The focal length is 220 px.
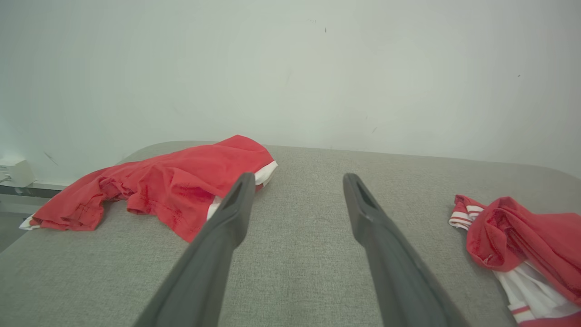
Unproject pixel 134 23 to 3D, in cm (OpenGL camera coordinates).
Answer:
(-38.6, 33.6, -54.0)

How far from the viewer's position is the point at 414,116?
637 mm

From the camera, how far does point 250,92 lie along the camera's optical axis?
0.611 meters

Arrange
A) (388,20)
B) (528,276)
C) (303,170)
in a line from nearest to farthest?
(528,276), (303,170), (388,20)

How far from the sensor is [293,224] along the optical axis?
0.884 feet

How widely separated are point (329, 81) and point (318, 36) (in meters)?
0.116

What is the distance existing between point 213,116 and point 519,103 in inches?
35.44

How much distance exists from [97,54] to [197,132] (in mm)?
325

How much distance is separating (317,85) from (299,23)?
15.4cm

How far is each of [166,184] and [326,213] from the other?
199mm

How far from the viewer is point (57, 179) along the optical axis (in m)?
0.738

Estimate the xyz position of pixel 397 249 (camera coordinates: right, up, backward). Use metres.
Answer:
(0.035, -0.030, -0.071)

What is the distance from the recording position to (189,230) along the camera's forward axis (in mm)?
244

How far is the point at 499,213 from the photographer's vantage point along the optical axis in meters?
0.237

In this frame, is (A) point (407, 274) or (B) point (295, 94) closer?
(A) point (407, 274)

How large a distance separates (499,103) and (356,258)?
2.360 ft

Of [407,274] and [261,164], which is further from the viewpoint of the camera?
[261,164]

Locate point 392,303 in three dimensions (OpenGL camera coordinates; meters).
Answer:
(0.030, -0.043, -0.063)

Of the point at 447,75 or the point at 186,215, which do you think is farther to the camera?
the point at 447,75

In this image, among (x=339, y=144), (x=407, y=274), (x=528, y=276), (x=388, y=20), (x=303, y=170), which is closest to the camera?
(x=407, y=274)

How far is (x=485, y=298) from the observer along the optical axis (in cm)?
20.4

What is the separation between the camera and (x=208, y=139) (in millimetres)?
668

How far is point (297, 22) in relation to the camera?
1.767 feet
